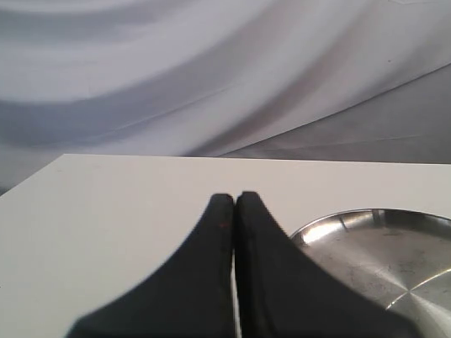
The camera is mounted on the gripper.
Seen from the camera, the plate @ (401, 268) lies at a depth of 43.4 centimeters.
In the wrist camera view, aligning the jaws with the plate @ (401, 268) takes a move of 17.5 centimeters right and 21.7 centimeters down.
